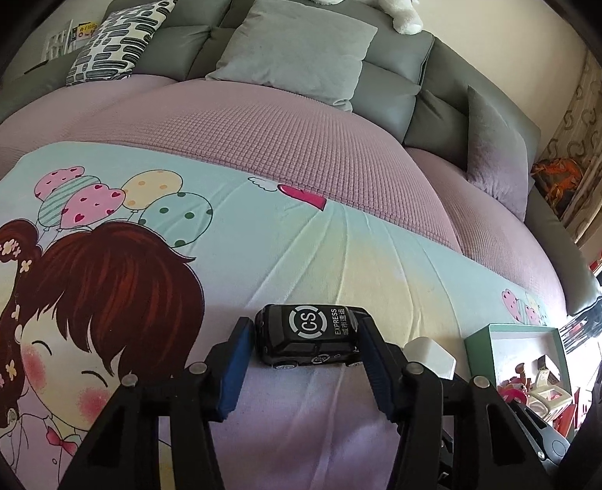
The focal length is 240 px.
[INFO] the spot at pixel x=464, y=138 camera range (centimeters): 64.6
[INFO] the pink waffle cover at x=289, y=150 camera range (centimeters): 30.9
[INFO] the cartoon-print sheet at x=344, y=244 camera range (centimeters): 20.2
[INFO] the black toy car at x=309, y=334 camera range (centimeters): 10.4
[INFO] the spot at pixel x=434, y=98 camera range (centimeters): 65.6
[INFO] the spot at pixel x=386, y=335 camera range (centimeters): 15.3
